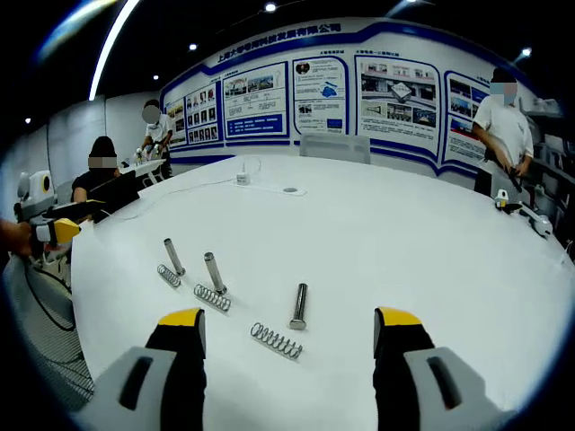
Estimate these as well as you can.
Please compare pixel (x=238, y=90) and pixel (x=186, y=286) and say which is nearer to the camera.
pixel (x=186, y=286)
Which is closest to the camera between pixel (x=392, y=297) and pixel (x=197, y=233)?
pixel (x=392, y=297)
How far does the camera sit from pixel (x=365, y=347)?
144 mm
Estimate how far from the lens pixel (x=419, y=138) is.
1510 mm
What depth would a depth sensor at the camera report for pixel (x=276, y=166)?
842 mm
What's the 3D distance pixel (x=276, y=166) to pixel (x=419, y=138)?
1685 mm
